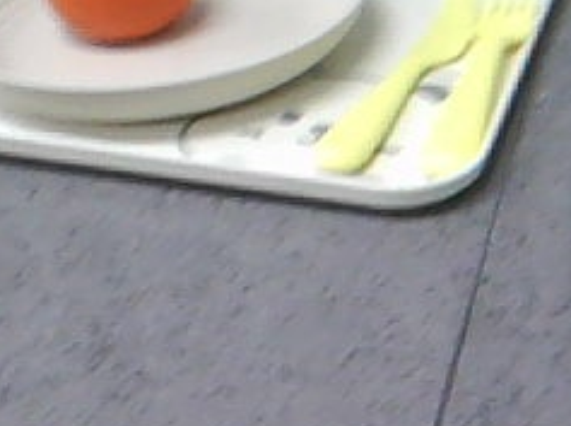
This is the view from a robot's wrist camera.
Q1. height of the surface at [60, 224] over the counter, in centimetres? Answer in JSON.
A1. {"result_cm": 0.0}

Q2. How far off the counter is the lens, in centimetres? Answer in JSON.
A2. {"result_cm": 24.5}

